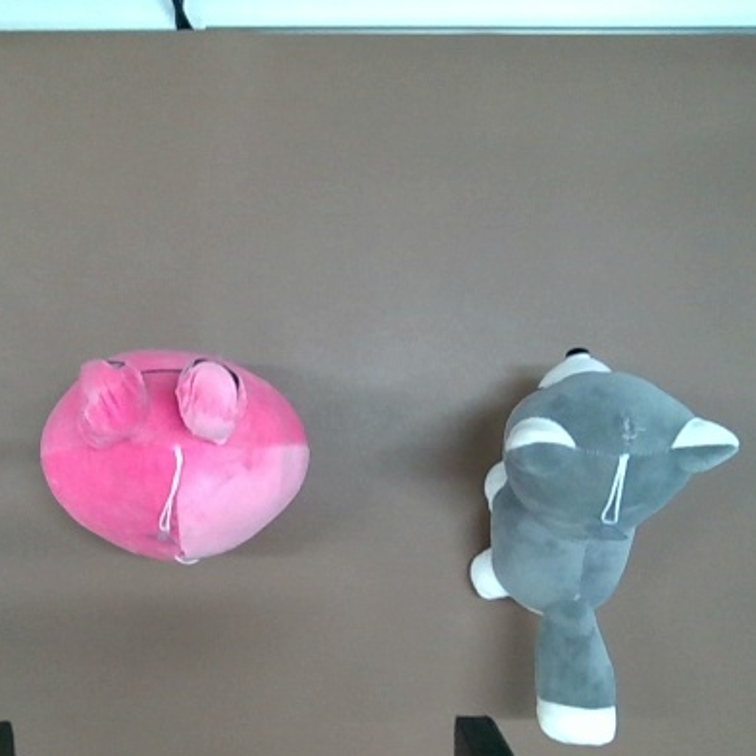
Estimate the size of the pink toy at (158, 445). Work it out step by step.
Actual size ≈ 16.9 cm
Opposite edges: (63, 398), (283, 508)
Apparent size = √((283 - 63)² + (508 - 398)²) = 246 px
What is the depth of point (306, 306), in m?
0.609
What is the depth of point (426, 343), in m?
0.608
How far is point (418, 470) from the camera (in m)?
0.612
